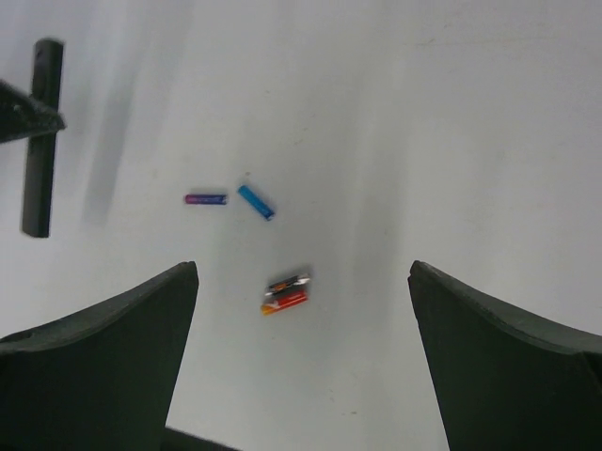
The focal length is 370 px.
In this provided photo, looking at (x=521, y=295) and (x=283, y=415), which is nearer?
(x=521, y=295)

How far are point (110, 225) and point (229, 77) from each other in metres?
0.200

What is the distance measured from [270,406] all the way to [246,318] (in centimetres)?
7.9

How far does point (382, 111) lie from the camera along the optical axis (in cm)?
33.8

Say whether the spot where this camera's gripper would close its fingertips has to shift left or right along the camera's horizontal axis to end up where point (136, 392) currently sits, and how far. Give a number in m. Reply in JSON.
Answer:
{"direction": "left", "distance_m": 0.044}

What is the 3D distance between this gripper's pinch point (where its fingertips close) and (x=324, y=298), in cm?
18.1

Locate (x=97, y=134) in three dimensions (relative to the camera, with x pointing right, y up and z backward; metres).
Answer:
(-0.234, 0.105, -0.411)

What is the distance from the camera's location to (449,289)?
109mm

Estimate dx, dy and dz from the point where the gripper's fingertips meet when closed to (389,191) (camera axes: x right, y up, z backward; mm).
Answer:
(76, 49, -176)

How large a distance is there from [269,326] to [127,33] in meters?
0.374

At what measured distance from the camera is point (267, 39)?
0.379 meters

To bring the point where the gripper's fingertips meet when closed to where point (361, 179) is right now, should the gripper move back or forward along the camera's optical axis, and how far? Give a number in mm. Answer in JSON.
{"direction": "forward", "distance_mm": 183}

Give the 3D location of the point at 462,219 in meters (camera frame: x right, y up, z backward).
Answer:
(0.132, 0.007, -0.307)

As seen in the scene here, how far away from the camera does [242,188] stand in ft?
1.147

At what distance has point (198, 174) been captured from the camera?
0.373 m

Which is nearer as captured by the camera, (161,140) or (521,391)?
(521,391)

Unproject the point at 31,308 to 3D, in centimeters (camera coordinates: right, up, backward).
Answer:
(-29.6, -8.8, -39.3)

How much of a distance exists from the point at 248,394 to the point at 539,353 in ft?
0.994

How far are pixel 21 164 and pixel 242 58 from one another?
292 mm

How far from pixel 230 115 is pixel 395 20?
185 mm

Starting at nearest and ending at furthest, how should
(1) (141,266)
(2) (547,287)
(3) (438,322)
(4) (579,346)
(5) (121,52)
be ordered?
(4) (579,346) < (3) (438,322) < (2) (547,287) < (1) (141,266) < (5) (121,52)

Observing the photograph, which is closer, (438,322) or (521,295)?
(438,322)

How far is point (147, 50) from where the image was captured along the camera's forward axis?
414 millimetres

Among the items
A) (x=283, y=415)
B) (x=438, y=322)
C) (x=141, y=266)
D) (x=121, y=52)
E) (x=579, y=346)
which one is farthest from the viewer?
(x=121, y=52)

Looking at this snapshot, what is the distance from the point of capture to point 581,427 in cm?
6.1

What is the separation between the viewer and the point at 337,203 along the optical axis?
0.335 m

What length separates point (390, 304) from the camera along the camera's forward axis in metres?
0.310
